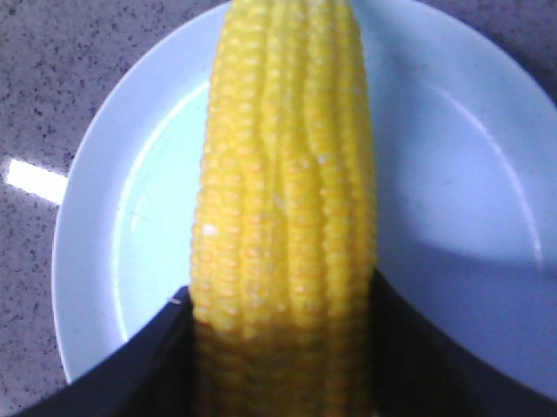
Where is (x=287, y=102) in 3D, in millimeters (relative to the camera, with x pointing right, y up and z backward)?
(3, 23, -101)

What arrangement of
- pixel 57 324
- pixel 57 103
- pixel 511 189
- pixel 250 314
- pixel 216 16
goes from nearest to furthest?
pixel 250 314 < pixel 511 189 < pixel 216 16 < pixel 57 324 < pixel 57 103

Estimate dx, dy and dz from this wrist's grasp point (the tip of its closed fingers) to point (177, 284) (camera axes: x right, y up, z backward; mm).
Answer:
(-42, -2, -54)

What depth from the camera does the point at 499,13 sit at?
13.3cm

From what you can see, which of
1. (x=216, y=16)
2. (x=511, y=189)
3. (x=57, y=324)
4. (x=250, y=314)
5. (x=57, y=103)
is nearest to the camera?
(x=250, y=314)

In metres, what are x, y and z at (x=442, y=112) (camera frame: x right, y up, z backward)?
(0.050, 0.026, -0.128)

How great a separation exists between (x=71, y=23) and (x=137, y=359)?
192 millimetres

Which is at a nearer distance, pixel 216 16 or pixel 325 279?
pixel 325 279

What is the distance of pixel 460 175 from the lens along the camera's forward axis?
0.127 metres

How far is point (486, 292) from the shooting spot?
12.6cm

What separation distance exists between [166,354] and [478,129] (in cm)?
10.0

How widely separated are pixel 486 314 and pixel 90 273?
14.7 centimetres

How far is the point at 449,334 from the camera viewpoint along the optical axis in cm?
12.9

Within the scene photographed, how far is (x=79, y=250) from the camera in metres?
0.178

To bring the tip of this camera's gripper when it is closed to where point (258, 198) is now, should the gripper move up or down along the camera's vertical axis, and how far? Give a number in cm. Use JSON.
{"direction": "up", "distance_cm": 3.2}

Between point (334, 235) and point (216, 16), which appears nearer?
point (334, 235)

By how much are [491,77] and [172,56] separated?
109 mm

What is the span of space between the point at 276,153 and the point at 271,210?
14 millimetres

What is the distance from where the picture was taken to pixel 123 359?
0.074 meters

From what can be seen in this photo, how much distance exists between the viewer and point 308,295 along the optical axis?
0.304 feet

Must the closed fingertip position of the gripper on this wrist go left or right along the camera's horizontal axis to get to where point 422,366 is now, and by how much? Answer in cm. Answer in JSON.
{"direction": "right", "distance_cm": 2.4}

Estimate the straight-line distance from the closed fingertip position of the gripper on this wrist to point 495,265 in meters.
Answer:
0.063

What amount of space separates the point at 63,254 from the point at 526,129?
0.169m

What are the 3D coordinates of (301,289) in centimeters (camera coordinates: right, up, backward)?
(0.6, -2.0, -9.3)

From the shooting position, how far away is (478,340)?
0.415ft

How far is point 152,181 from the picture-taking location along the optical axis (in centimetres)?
17.8

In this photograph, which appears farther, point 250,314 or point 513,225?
point 513,225
